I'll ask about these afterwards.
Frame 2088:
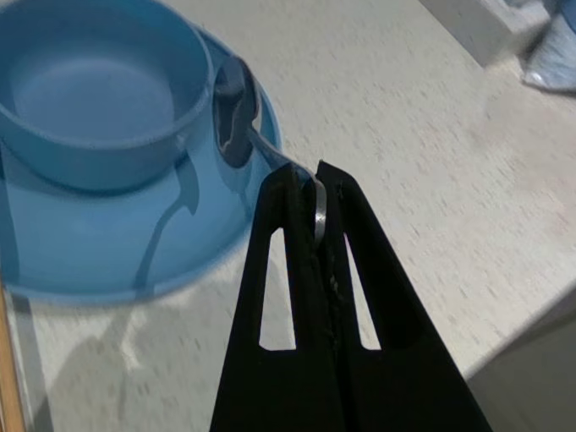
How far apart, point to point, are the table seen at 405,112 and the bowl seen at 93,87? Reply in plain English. The straight-line distance between the table seen at 405,112 and the bowl seen at 93,87 is 20.8 centimeters.
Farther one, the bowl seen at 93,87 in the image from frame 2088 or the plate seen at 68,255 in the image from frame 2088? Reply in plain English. Out of the bowl seen at 93,87 in the image from frame 2088 and the plate seen at 68,255 in the image from frame 2088, the one further from the camera is the bowl.
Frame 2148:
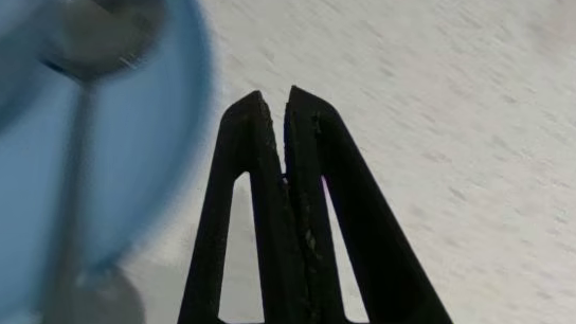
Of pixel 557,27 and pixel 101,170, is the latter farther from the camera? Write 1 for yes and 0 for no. 0
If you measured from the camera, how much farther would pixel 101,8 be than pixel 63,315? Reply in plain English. The difference in camera distance, pixel 101,8 minus pixel 63,315, is 4.0 centimeters.
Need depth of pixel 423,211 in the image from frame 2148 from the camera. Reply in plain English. Pixel 423,211 in the image from frame 2148 appears at a camera distance of 24.5 centimeters.
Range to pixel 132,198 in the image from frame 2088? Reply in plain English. The estimated depth of pixel 132,198 in the image from frame 2088 from the camera is 28.0 centimeters.
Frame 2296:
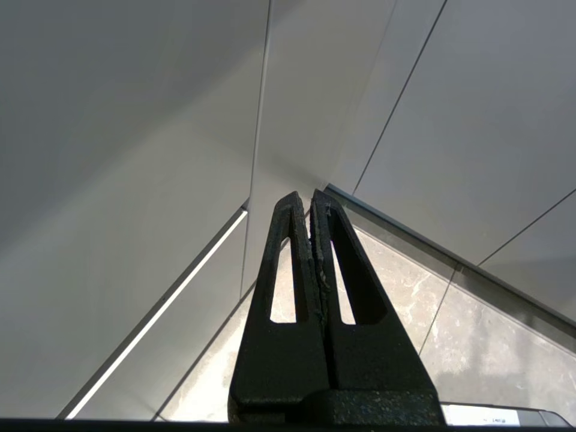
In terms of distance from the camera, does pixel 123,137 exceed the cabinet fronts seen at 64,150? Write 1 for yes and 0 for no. 1
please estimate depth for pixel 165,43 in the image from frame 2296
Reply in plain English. Along the camera's viewing axis, pixel 165,43 in the image from frame 2296 is 18.7 centimeters out.
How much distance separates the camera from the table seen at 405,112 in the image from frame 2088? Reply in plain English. The range from the camera to the table seen at 405,112 in the image from frame 2088 is 38.4 centimeters.
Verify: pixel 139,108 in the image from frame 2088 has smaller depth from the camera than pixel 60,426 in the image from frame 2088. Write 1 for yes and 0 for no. 0
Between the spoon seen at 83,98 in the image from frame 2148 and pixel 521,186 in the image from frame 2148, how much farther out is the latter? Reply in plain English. The depth gap between the spoon seen at 83,98 in the image from frame 2148 and the farther pixel 521,186 in the image from frame 2148 is 4.4 centimeters.
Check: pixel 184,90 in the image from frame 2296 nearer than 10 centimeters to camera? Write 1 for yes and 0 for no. 0
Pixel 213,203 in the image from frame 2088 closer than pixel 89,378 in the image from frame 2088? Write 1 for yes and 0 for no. 0
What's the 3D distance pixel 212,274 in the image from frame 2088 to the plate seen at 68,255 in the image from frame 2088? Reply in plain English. The distance separating pixel 212,274 in the image from frame 2088 and the plate seen at 68,255 in the image from frame 2088 is roughly 7.0 centimeters.
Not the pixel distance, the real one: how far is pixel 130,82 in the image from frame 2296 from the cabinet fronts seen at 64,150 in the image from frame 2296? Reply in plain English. The vector from pixel 130,82 in the image from frame 2296 to the cabinet fronts seen at 64,150 in the image from frame 2296 has a length of 4.4 centimeters.
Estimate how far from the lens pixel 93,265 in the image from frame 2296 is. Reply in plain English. The distance between the camera and pixel 93,265 in the image from frame 2296 comes out to 23.1 centimeters.
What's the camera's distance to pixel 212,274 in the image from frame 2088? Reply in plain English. Along the camera's viewing axis, pixel 212,274 in the image from frame 2088 is 28.0 centimeters out.
